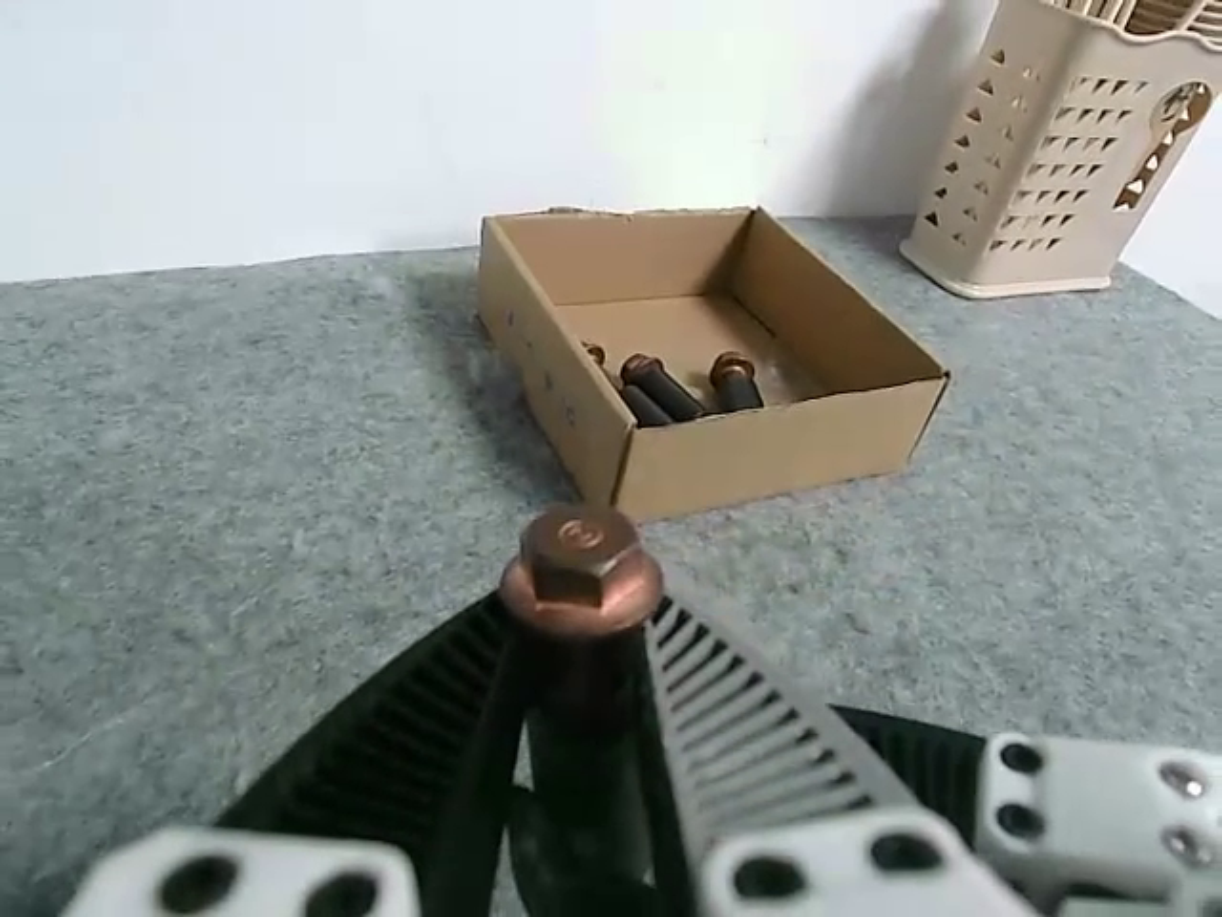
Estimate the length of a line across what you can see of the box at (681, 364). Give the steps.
Real span ≈ 20.1 cm
Edges: (514, 364), (942, 364)
Span in pixels = 942 - 514 = 428 px
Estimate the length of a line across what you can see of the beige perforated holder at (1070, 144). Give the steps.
Real span ≈ 14.9 cm
Edges: (965, 98), (1167, 179)
Span in pixels = sqrt((1167 - 965)^2 + (179 - 98)^2) = 218 px
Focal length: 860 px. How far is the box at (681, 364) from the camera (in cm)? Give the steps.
Distance = focal length * real span / span in pixels = 860 * 20.1 / 428 = 40.4 cm
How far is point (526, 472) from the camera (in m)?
0.375
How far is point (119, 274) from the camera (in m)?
0.436
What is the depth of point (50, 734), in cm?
25.8
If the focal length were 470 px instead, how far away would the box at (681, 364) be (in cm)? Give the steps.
Distance = focal length * real span / span in pixels = 470 * 20.1 / 428 = 22.1 cm
